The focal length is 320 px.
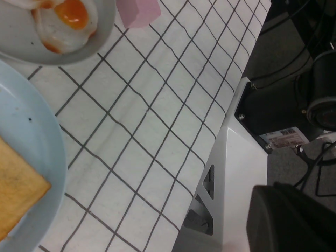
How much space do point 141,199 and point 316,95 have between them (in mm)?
249

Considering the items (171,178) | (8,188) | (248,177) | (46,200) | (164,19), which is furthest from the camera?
(248,177)

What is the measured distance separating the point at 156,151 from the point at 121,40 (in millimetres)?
142

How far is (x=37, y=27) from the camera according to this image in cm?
30.9

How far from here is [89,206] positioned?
1.002 feet

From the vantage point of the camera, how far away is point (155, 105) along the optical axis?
396 mm

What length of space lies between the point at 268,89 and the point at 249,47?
0.132m

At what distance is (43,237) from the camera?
0.828ft

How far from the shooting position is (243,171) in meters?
0.520

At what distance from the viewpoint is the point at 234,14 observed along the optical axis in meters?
0.569

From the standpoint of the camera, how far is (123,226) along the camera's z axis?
1.070ft

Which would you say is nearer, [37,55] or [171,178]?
[37,55]

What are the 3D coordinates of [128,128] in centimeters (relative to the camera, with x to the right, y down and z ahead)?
(-4.5, 0.3, 36.0)

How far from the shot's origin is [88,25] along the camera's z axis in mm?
349

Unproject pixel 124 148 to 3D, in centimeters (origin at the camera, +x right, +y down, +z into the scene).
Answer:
(-4.9, 2.4, 34.9)

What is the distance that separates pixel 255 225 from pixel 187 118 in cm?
32.5

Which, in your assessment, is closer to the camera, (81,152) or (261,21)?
(81,152)
